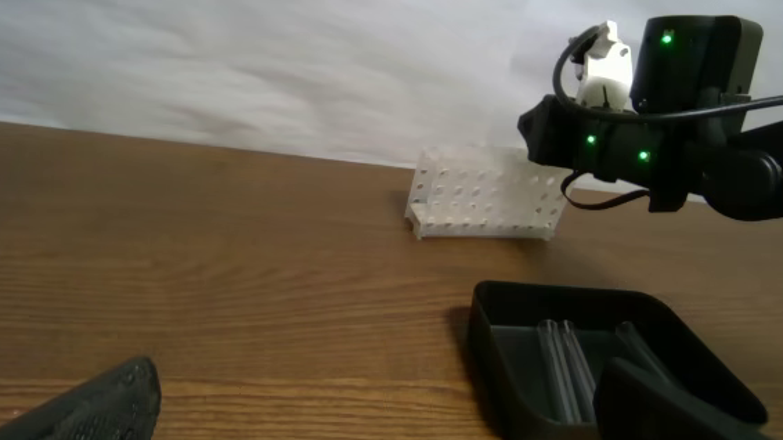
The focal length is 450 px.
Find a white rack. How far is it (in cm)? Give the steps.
Position in the image: (479, 197)
Endpoints: (410, 193), (559, 193)
Apparent span = 559 - 410 = 149 px
Actual span ~ 16.9 cm
Distance = focal length * actual span / apparent span = 450 * 16.9 / 149 = 51.0 cm
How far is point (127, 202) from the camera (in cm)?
45.8
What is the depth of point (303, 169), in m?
0.60
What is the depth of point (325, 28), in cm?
54.6
